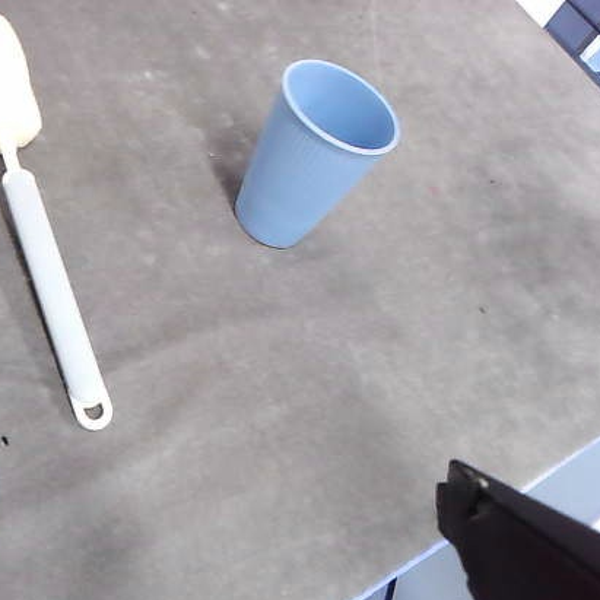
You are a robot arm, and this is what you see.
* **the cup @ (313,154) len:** 4.8 inches
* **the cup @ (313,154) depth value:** 15.8 inches
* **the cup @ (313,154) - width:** 2.7 inches
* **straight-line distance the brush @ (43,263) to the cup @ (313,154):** 6.8 inches
